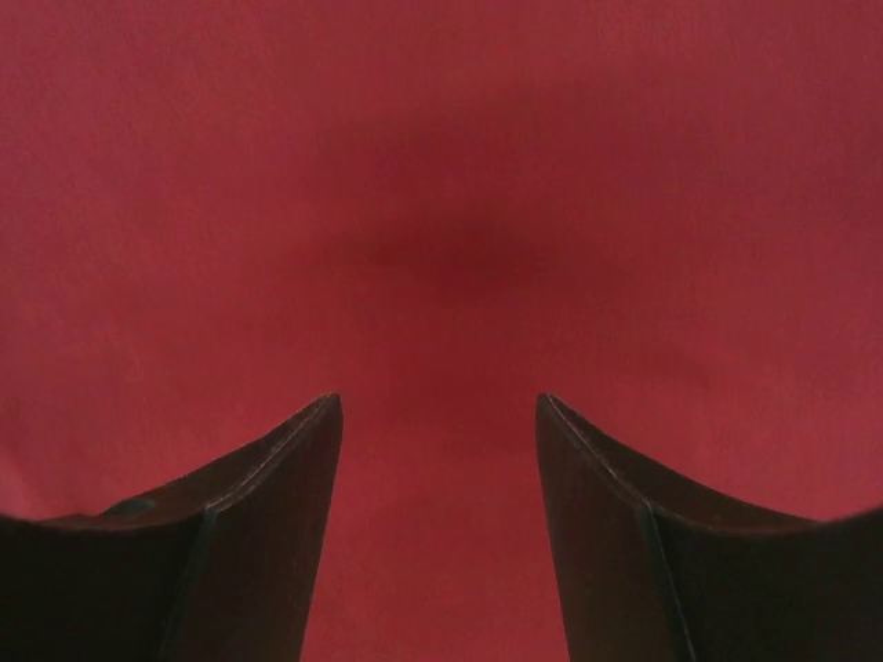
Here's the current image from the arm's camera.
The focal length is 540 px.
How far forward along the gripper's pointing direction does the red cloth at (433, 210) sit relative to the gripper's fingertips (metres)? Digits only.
0.10
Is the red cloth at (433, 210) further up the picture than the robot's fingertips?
yes
